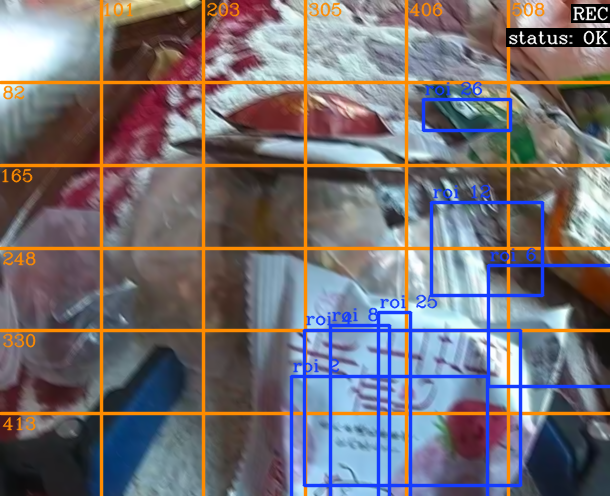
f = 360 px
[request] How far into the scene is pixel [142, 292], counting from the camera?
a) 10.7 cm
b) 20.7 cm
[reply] a) 10.7 cm
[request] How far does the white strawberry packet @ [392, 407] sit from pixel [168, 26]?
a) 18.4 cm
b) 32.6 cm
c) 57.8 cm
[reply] c) 57.8 cm
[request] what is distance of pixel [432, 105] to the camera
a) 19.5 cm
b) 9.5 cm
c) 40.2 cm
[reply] a) 19.5 cm
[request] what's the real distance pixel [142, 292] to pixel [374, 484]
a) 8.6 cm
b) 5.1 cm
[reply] a) 8.6 cm
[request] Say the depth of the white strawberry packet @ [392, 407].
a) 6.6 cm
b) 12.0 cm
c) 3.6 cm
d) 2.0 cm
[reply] a) 6.6 cm
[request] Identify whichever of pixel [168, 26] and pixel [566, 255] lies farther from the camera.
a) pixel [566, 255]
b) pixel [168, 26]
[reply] b) pixel [168, 26]
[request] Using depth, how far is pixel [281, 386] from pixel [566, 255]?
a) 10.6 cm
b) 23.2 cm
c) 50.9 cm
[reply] a) 10.6 cm
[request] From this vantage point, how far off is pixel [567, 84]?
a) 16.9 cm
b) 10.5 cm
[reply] a) 16.9 cm
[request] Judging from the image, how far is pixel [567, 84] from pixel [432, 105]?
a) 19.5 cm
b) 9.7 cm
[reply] b) 9.7 cm
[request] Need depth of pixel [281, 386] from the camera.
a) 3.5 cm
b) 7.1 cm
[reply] b) 7.1 cm
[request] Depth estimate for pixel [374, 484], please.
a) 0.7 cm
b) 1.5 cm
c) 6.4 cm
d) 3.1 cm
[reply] c) 6.4 cm
